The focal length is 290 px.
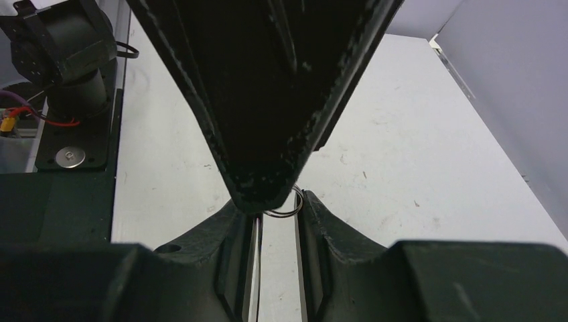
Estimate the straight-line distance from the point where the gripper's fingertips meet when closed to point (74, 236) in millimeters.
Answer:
265

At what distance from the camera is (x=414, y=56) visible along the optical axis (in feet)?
2.302

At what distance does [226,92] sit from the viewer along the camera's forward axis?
62 millimetres

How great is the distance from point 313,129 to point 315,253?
36mm

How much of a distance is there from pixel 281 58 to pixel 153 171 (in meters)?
0.348

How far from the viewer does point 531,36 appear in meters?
0.570

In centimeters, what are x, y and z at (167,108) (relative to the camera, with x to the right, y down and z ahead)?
(-16.6, -7.6, 42.2)

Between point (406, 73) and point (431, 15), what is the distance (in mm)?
210

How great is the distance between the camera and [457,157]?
0.539 m

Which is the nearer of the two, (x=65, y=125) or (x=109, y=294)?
(x=109, y=294)

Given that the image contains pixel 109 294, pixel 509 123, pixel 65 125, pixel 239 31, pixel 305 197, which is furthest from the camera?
pixel 509 123

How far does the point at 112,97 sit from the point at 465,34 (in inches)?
30.81

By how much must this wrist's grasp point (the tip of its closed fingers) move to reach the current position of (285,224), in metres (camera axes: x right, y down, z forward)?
(0.008, 0.063, 0.223)

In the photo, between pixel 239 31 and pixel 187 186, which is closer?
pixel 239 31

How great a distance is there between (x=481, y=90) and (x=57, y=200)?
827 millimetres

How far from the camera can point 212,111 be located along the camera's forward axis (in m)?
0.065

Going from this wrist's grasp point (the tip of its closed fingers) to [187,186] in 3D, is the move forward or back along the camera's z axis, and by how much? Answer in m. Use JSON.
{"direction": "forward", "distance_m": 0.215}

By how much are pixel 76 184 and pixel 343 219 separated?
33.0cm

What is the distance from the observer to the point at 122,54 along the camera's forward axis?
0.397 m

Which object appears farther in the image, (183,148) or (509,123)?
(509,123)

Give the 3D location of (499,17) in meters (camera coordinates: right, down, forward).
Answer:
(0.474, -0.311, 0.626)

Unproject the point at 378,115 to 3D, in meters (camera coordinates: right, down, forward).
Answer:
(0.180, -0.083, 0.541)

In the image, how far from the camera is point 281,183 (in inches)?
2.71

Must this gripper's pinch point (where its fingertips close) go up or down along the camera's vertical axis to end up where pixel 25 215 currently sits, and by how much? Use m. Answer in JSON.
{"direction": "down", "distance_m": 0.038}

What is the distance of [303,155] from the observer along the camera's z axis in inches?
2.53

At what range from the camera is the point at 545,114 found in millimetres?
553

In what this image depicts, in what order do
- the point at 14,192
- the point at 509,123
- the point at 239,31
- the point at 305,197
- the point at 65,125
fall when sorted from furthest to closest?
the point at 509,123
the point at 65,125
the point at 14,192
the point at 305,197
the point at 239,31
